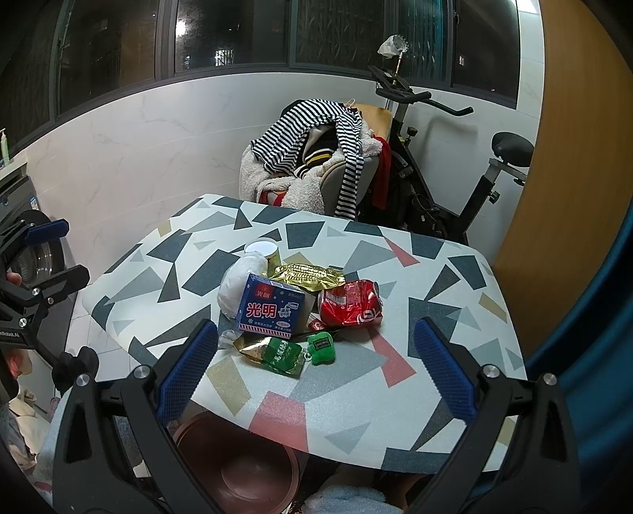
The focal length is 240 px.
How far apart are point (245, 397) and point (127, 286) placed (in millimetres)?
394

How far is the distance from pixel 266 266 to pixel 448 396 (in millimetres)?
396

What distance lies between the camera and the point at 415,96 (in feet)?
2.414

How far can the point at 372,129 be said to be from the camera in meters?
0.953

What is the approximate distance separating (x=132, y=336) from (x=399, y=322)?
500mm

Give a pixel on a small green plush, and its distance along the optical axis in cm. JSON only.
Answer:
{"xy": [323, 346], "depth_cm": 34.4}

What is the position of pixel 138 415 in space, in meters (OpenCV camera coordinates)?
(-0.052, 0.048, 0.045)

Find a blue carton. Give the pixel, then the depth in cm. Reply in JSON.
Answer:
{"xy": [273, 310], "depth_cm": 34.4}

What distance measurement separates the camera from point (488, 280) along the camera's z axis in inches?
19.80

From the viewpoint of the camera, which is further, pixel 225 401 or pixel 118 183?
pixel 118 183

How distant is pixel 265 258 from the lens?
17.78 inches

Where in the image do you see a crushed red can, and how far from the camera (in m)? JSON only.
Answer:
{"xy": [350, 303], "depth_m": 0.390}

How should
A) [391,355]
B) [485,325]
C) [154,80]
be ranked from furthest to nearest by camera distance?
1. [154,80]
2. [485,325]
3. [391,355]

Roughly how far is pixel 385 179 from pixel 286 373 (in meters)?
0.931

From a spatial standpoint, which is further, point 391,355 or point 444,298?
point 444,298

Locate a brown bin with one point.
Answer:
(237, 467)

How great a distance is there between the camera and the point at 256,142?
3.401ft

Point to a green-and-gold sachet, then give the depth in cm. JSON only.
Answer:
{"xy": [277, 354], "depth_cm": 33.3}

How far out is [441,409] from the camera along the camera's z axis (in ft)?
0.876

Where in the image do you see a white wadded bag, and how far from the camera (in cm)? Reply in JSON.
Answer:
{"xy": [237, 285], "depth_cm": 37.5}

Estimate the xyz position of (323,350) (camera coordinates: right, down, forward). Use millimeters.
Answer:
(9, 143, 341)

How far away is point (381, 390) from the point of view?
30.5 centimetres

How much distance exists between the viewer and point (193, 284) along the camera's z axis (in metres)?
0.469
